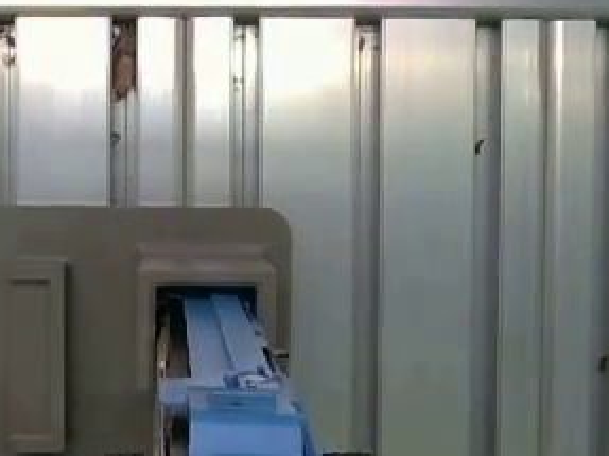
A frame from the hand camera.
I need to know if the spot at (37,435) is closer than 0.6 m to the camera. Write 1 for yes and 0 for no.
=> 1
From this vantage point, how far off is the spot at (124,319) in m?
=> Depth: 0.265 m.
What's the distance between the spot at (300,88) and the spot at (321,304) in m?
=> 0.072 m
